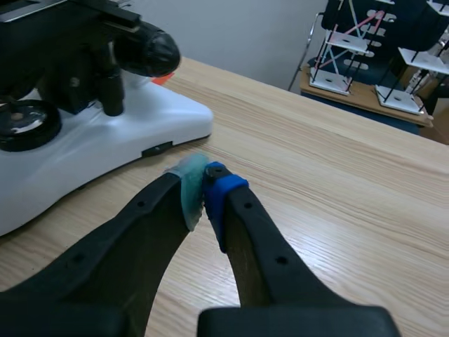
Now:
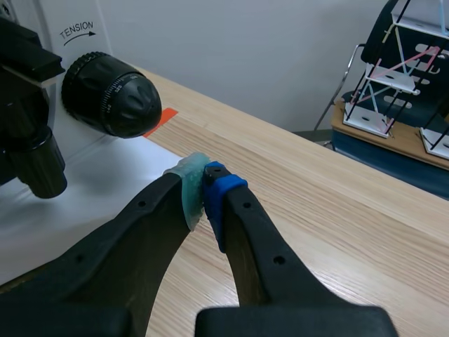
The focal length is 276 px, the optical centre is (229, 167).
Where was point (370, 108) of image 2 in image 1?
[332, 71]
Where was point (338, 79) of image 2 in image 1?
[303, 47]
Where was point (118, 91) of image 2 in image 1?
[155, 42]
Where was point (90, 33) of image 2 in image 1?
[128, 5]
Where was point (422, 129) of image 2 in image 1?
[377, 86]
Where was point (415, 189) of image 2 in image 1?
[360, 117]
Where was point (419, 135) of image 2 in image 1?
[374, 92]
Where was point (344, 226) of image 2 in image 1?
[310, 142]
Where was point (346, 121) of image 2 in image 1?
[312, 83]
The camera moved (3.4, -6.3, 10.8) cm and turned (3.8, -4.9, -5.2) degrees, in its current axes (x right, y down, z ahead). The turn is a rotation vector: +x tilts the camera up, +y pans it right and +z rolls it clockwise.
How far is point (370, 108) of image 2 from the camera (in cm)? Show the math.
Same point in image 1: (332, 71)
Lens distortion: small
Without the rotation = (332, 71) rotated by (-3.8, 4.9, 5.2) degrees = (365, 99)
Parallax in y = 99 - 108 = -9 px, too small to triangulate
Estimated depth ≈ 101.8 cm
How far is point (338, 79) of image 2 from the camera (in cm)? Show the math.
Same point in image 1: (303, 47)
Lens distortion: small
Without the rotation = (303, 47) rotated by (-3.8, 4.9, 5.2) degrees = (337, 73)
Parallax in y = 73 - 79 = -6 px, too small to triangulate
Estimated depth ≈ 120.7 cm
